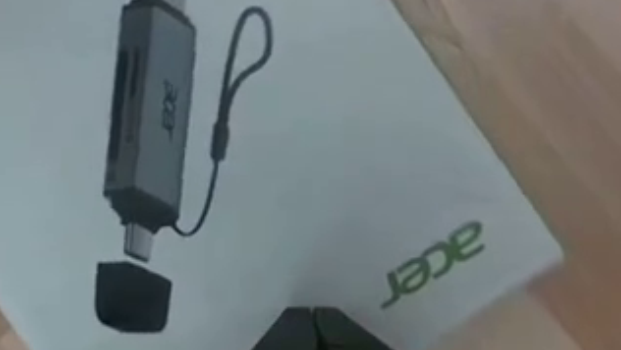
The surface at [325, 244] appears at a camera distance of 10.7 centimetres.
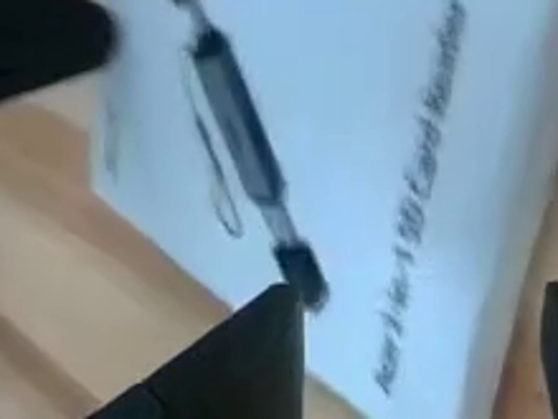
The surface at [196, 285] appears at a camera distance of 22.3 centimetres.
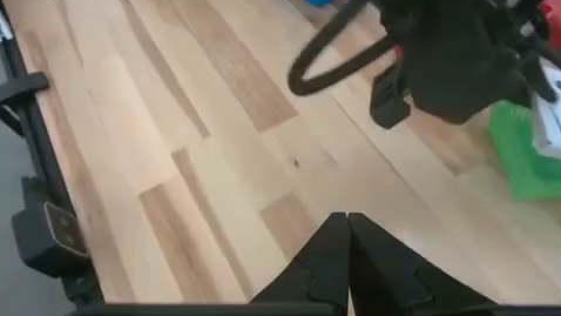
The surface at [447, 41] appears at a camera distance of 20.3 centimetres.
